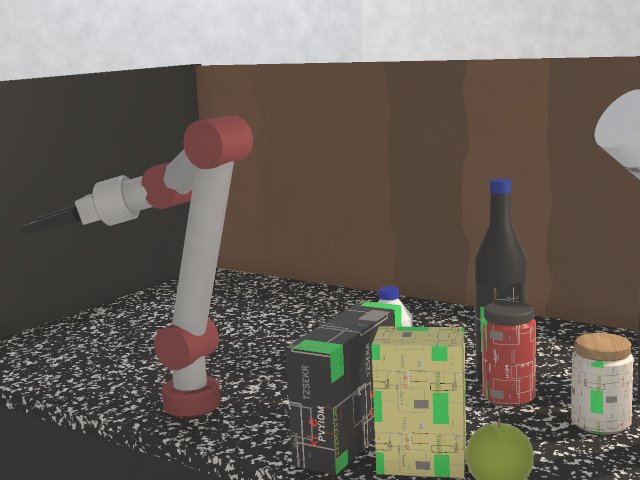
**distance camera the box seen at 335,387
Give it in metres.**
1.11m

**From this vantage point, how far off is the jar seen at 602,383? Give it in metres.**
1.18m

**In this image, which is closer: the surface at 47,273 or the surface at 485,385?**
the surface at 485,385

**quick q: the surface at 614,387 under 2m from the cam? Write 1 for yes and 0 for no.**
1

